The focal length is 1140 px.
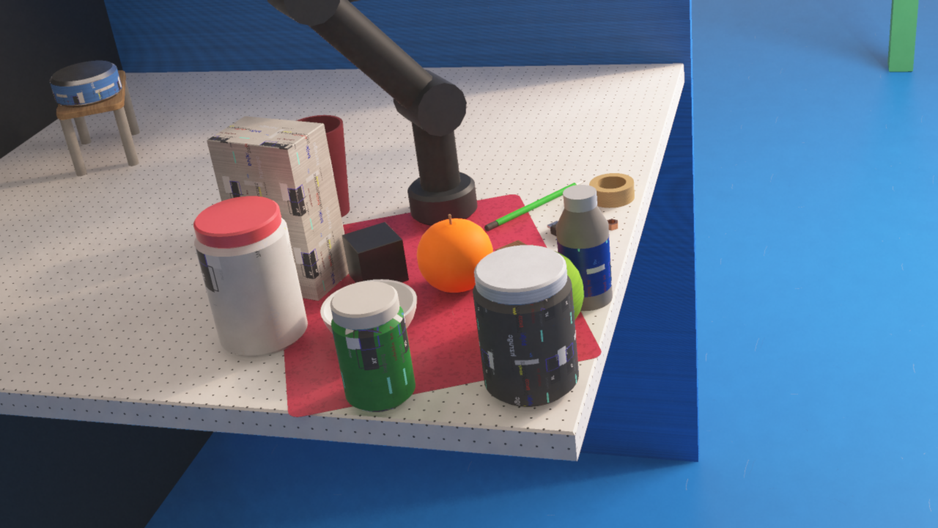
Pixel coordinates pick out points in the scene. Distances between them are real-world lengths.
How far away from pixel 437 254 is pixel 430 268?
17 mm

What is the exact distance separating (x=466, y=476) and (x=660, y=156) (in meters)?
0.813

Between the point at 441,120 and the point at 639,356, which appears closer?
the point at 441,120

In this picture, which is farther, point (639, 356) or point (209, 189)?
point (639, 356)

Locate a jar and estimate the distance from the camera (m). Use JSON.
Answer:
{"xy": [250, 276], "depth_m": 1.002}

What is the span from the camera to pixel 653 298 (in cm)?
179.9

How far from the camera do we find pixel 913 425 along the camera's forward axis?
1.956 m

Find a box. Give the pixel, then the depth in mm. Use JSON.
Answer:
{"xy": [292, 182], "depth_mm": 1065}

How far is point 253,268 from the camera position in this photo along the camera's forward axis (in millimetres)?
1000

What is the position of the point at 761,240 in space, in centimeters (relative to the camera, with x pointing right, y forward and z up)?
(66.1, 257.4, 5.2)

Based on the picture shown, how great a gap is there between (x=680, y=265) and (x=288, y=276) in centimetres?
87.7

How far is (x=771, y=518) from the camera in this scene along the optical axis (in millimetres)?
1798

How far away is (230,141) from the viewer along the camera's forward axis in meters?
1.077

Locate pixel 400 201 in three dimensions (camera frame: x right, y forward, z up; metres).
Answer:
(-0.079, 1.307, 0.072)

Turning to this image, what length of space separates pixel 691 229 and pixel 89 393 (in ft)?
3.233

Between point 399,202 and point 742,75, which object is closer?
point 399,202

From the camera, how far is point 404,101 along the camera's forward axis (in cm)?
117.8

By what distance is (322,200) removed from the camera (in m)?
1.107

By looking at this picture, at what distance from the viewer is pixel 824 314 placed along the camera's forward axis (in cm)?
228.4
